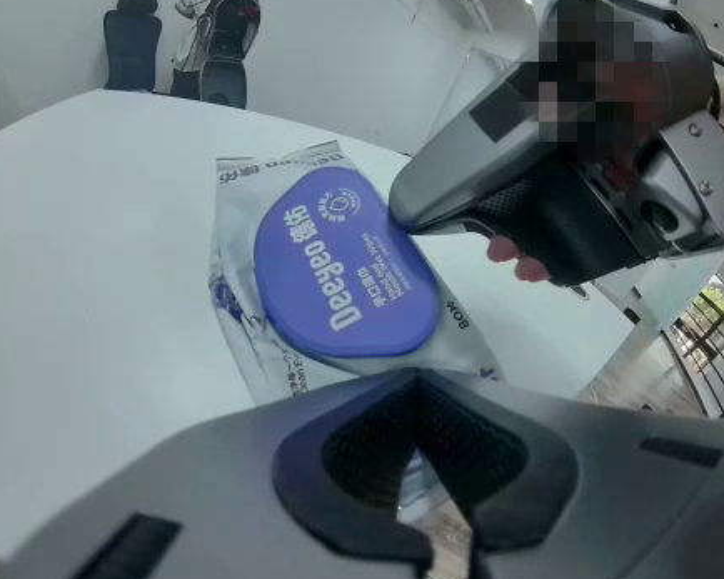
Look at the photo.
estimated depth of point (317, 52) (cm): 191
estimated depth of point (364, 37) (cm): 201
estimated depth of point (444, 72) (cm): 308
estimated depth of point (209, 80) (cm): 111
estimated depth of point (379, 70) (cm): 249
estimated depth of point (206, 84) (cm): 111
